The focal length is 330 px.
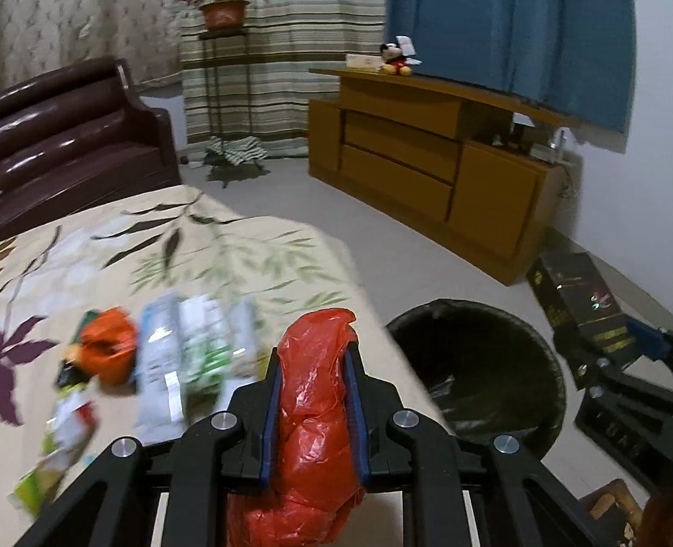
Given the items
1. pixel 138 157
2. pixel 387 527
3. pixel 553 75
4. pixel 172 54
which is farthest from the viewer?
pixel 172 54

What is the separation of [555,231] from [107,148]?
2551 mm

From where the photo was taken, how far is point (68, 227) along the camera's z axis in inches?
14.68

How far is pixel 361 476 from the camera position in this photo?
6.5 centimetres

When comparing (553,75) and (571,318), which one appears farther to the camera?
(553,75)

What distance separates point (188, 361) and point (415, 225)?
1428mm

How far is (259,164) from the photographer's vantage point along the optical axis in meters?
2.182

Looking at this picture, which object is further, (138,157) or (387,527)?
(138,157)

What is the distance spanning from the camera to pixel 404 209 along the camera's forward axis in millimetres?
1521

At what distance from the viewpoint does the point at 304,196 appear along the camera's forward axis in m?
1.773

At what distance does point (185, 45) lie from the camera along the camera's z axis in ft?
5.588

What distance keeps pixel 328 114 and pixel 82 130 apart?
4.989 ft

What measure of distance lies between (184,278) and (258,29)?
2137 mm

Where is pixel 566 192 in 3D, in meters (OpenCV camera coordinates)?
(1.055, -0.368, 1.219)

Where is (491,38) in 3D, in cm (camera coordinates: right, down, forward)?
(78.7, -115.0, 120.3)

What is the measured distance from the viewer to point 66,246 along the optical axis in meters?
0.329

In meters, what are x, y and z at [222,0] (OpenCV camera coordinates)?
(-0.588, -1.497, 1.274)

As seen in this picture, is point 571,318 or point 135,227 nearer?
point 571,318

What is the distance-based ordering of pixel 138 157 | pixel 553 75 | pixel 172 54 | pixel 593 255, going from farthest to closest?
pixel 172 54, pixel 138 157, pixel 593 255, pixel 553 75

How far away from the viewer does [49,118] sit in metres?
1.269

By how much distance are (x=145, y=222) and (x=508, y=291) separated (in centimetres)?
125.0

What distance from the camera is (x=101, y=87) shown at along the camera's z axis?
4.888ft

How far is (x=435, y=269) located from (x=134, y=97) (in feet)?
6.638
